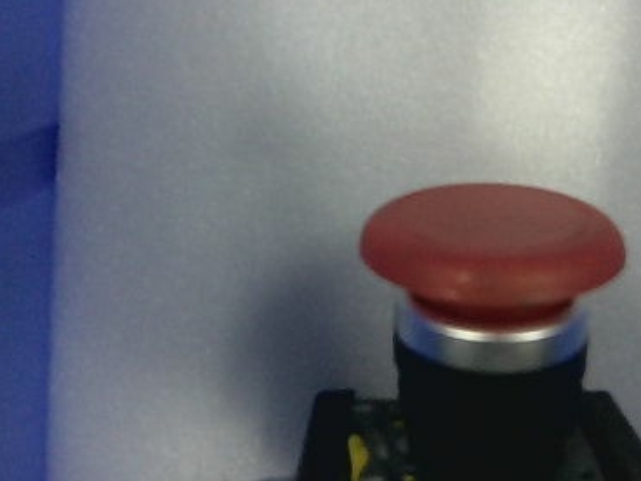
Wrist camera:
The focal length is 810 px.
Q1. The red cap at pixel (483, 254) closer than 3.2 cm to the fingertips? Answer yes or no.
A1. No.

